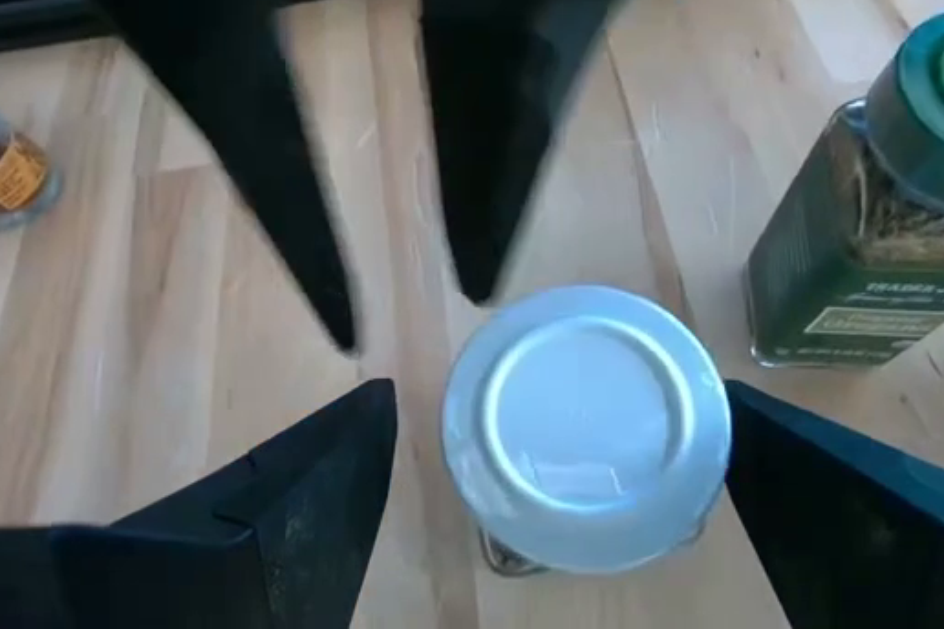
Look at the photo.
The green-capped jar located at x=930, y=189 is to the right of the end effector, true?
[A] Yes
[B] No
A
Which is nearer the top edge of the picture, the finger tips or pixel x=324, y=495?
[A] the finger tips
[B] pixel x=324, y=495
A
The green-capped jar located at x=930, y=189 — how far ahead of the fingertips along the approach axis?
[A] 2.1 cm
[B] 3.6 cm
A
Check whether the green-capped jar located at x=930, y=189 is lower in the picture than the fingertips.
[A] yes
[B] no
B
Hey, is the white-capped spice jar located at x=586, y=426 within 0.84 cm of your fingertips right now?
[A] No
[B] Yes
A
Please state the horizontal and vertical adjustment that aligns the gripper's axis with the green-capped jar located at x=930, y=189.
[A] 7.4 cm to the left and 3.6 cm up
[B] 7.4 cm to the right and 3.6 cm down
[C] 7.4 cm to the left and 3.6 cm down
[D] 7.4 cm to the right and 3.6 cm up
D
